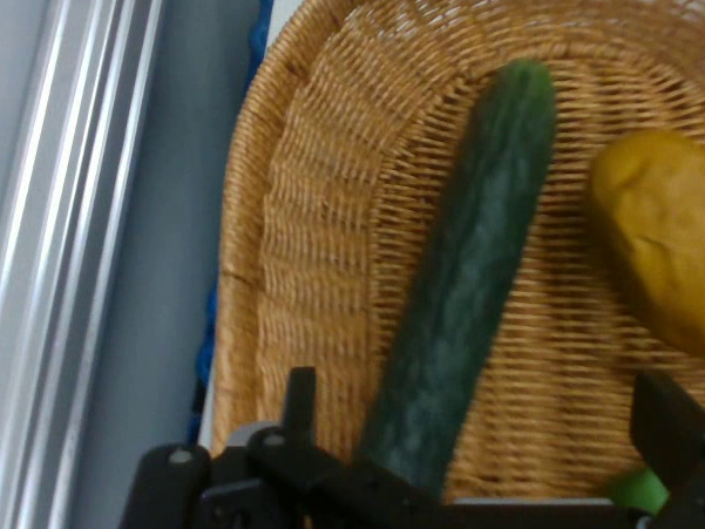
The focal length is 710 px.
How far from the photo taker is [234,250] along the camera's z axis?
0.295 metres

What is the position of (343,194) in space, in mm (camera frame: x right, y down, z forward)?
(-4, -33, 326)

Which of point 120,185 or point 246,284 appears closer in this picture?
point 246,284

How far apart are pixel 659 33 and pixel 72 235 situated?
0.338 m

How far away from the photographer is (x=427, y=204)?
0.325 m

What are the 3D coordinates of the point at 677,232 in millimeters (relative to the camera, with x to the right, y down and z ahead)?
(118, -12, 260)

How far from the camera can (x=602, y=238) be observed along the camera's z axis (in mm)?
282

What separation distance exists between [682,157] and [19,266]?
0.356 meters

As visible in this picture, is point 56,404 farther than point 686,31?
Yes

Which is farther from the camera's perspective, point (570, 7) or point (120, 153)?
point (120, 153)

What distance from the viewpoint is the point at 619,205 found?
0.880 ft

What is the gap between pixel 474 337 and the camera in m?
0.271

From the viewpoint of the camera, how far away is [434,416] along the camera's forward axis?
26.1 centimetres

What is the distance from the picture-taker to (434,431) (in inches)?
10.21

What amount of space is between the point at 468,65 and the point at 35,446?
0.315 m

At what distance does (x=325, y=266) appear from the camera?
318 mm

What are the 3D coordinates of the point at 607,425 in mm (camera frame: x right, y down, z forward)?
(104, 66, 292)

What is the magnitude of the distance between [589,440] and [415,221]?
0.389 feet

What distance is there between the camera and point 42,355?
1.347 ft

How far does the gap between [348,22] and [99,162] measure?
0.205 m

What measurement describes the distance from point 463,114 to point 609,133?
2.54 inches
